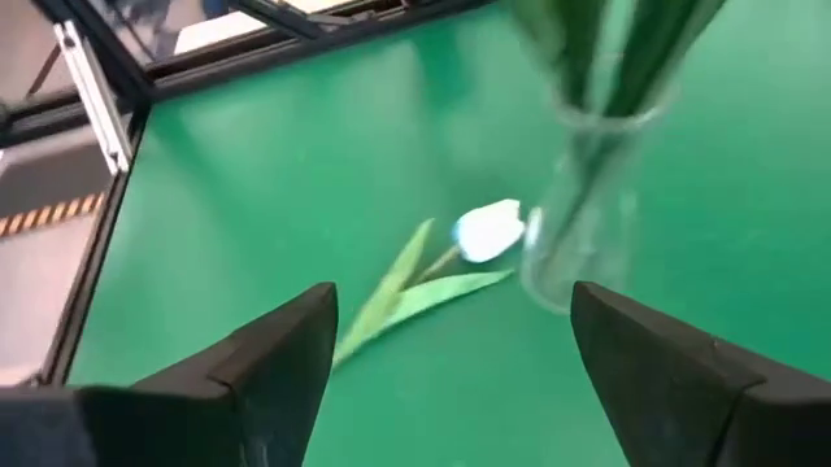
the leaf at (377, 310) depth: 25.9 cm.
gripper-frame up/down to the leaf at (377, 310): 8.1 cm down.
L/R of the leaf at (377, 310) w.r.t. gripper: Left.
